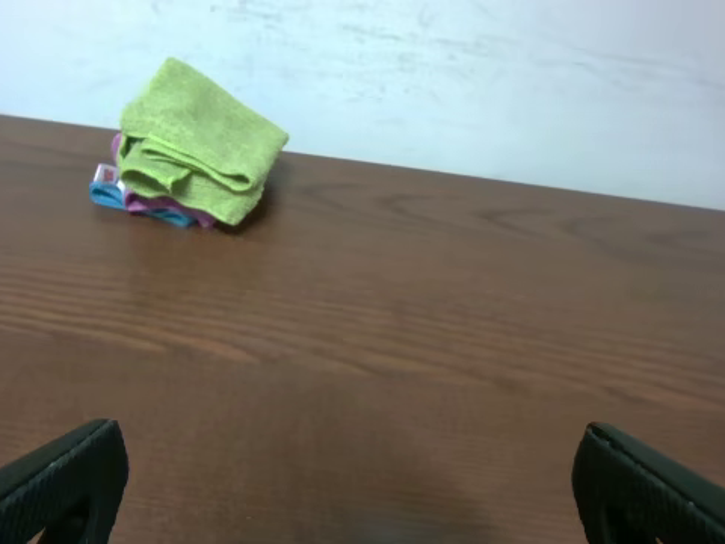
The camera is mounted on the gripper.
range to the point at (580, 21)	22 inches.
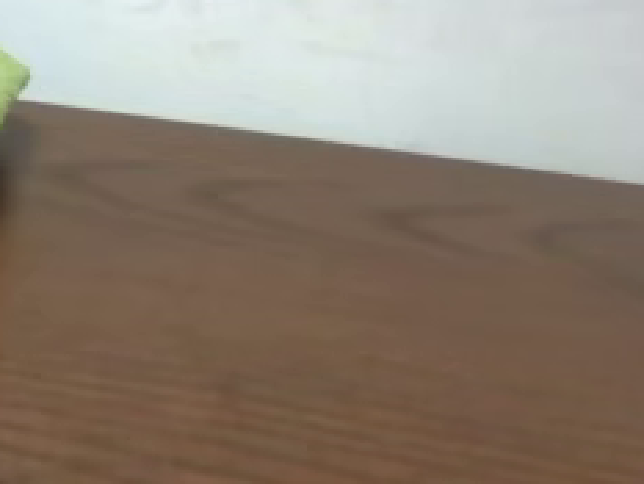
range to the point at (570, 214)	25 inches.
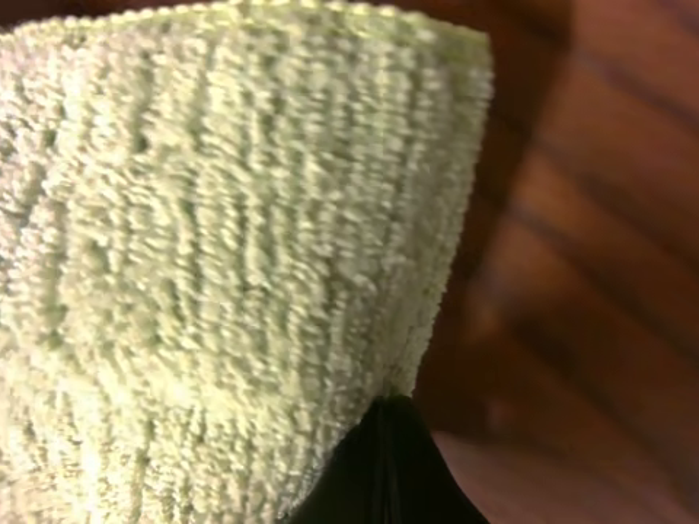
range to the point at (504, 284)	3 inches.
